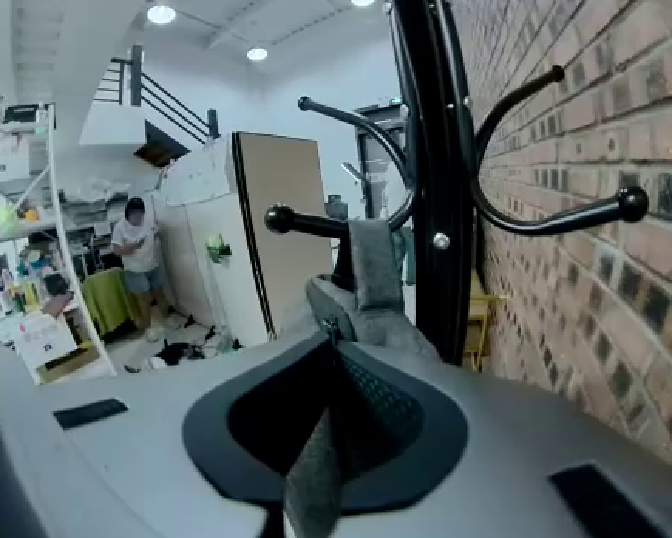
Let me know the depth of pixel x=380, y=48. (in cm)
~312.2 centimetres.

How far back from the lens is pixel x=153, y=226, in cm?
~237.8 centimetres.

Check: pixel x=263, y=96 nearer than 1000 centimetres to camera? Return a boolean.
True

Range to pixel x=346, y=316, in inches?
~5.9 inches.

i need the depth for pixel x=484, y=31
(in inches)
~22.1 inches.

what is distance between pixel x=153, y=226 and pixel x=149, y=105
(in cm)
~215.0 centimetres.

